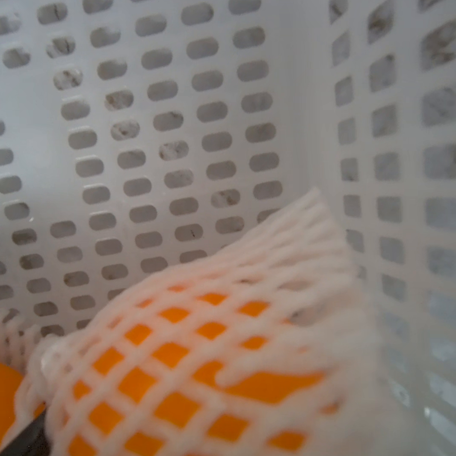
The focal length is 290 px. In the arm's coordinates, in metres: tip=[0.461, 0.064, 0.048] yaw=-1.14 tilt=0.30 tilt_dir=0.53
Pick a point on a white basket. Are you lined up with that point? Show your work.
White basket: at (431, 101)
Going straight down, the gripper lands at: (208, 360)
Error right in the image ≈ 0.047 m
Error up in the image ≈ 0.083 m
Image right, in the arm's axes = (cos(yaw), sin(yaw)) = (cos(-1.14), sin(-1.14)) = (0.418, -0.909)
Image up, in the arm's axes = (-sin(yaw), cos(yaw)) = (0.909, 0.418)
Move = error right × image right + error up × image up = 0.047 × (0.418, -0.909) + 0.083 × (0.909, 0.418) = (0.095, -0.008) m
New position = tip + move = (0.461, 0.064) + (0.095, -0.008) = (0.556, 0.056) m
Length of the move = √(0.095² + (-0.008)²) = 0.095 m
Lined up (within 0.02 m)? 0.095 ≥ 0.02, so no
